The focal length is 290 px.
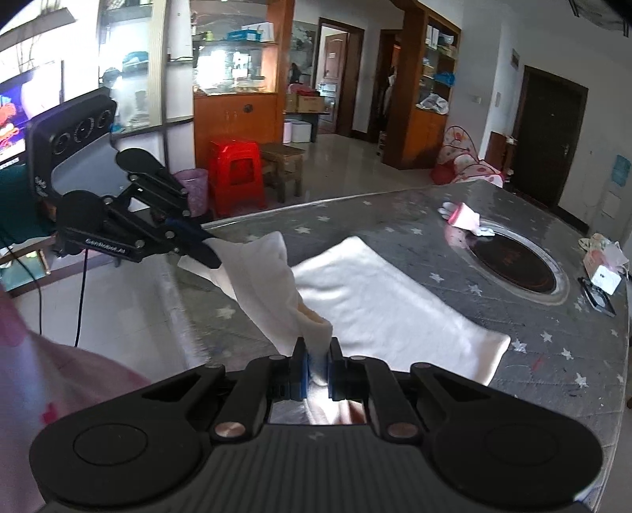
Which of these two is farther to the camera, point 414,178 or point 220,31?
point 414,178

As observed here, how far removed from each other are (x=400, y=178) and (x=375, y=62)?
247.3cm

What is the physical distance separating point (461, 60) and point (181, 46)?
3.462 metres

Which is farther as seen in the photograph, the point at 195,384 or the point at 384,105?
the point at 384,105

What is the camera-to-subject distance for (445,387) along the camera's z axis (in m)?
0.075

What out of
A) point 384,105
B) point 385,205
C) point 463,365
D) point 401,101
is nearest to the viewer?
point 463,365

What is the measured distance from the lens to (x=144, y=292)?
1326 millimetres

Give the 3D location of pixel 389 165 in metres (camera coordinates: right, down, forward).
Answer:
(0.944, -1.370, 3.502)

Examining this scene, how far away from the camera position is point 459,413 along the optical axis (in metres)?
0.056

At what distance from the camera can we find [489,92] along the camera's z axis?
2.710 metres

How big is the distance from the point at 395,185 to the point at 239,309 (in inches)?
114.59

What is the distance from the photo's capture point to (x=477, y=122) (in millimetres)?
3031

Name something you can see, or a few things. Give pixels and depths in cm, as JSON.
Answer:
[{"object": "table", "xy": [553, 355], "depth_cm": 30.2}, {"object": "white garment", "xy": [387, 300], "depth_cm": 36.4}]

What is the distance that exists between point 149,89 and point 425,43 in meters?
3.013

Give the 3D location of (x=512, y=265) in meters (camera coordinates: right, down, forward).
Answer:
(0.397, -0.015, 0.497)

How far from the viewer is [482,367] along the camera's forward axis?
0.920 ft

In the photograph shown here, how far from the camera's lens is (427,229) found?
56.0cm

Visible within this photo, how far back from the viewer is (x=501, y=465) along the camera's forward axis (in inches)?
1.51
